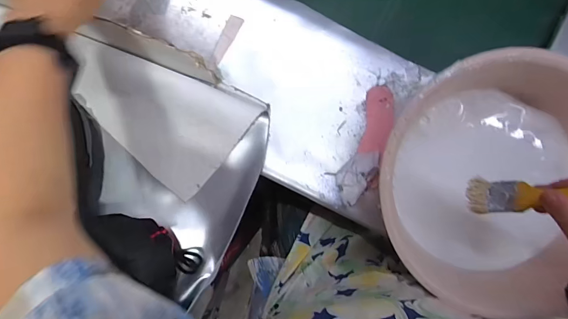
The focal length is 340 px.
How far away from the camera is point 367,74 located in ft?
1.674

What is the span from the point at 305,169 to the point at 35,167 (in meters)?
0.324

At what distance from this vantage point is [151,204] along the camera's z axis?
1.756 ft

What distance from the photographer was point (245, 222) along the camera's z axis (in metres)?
0.652

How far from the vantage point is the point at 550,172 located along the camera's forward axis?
43.7 centimetres

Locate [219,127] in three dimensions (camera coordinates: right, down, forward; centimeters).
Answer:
(-9.4, -4.7, 51.8)

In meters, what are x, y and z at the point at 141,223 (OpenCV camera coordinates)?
(-0.198, 0.090, 0.496)

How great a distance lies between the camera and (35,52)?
12.85 inches

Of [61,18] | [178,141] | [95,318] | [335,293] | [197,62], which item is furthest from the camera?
[178,141]

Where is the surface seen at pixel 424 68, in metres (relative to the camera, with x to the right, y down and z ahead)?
(0.209, -0.136, 0.497)

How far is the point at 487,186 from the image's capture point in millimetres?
367

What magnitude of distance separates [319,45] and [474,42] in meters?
0.211

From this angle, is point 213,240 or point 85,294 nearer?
point 85,294

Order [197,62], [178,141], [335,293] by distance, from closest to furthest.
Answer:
[335,293]
[197,62]
[178,141]

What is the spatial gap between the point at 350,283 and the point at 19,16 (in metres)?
0.449

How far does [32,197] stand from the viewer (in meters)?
0.281

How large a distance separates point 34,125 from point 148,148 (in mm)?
226

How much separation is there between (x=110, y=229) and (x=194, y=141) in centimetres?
16.3

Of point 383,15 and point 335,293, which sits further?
point 383,15

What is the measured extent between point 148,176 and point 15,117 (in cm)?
24.5

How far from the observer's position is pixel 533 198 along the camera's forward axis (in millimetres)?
318

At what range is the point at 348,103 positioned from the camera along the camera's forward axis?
513mm

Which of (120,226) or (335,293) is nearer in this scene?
(335,293)
